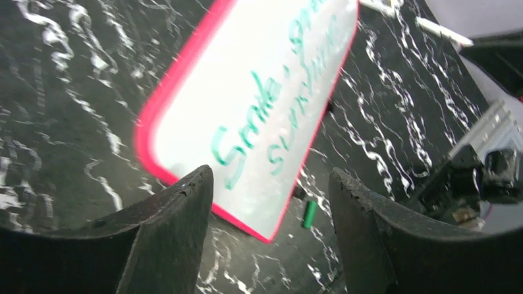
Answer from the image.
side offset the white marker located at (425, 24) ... right: 192 mm
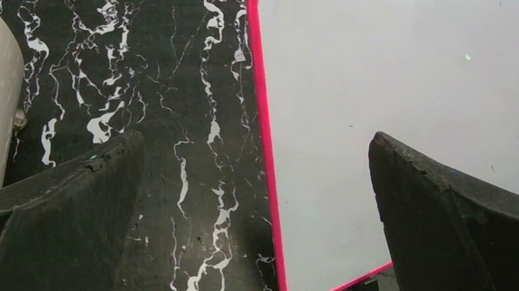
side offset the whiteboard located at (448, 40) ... right: 140 mm
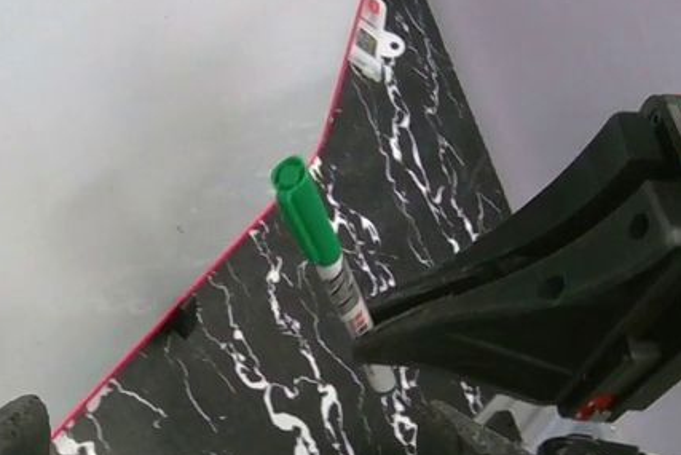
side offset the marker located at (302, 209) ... right: 21 mm
